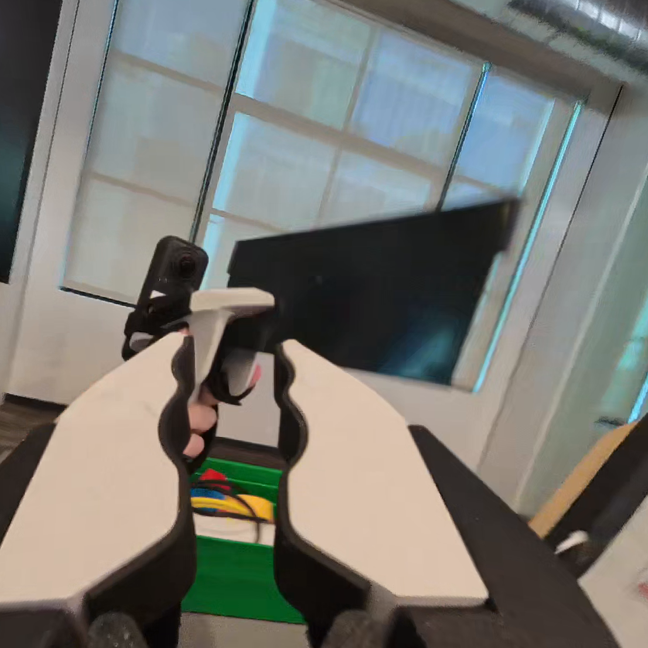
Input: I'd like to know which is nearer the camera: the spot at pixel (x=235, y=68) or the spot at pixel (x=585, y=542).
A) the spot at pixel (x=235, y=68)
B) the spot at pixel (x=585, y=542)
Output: B
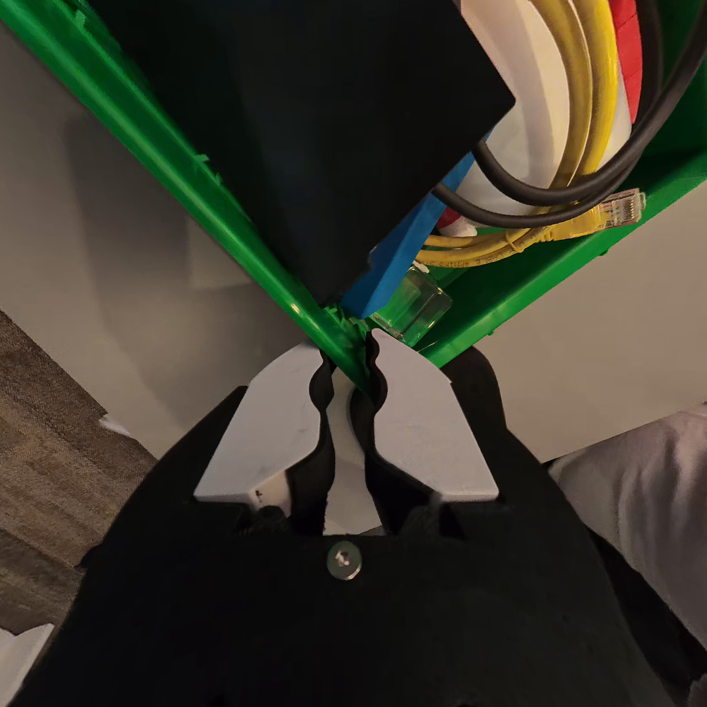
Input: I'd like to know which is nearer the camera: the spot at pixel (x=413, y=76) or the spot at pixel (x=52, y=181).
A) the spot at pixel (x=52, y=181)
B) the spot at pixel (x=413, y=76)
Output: B
